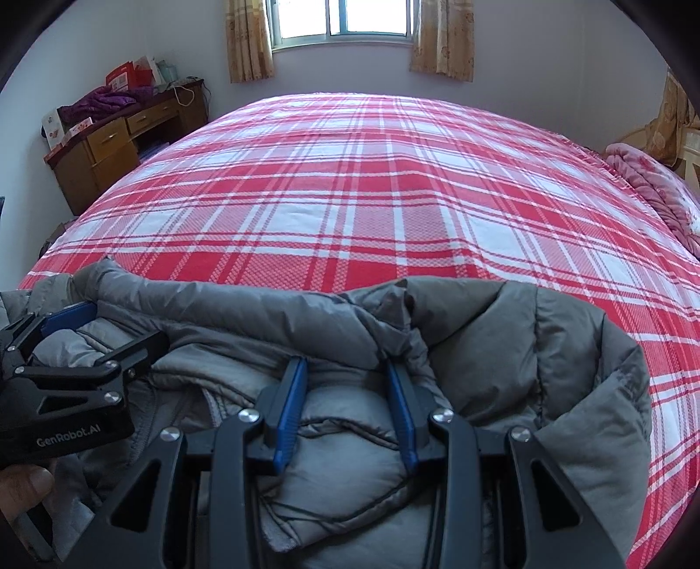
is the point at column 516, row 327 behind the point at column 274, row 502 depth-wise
Yes.

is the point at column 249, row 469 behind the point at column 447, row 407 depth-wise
No.

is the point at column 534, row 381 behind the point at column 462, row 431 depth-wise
Yes.

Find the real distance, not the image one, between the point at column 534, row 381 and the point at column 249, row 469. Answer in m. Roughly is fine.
0.12

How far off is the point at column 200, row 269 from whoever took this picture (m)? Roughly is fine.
0.18

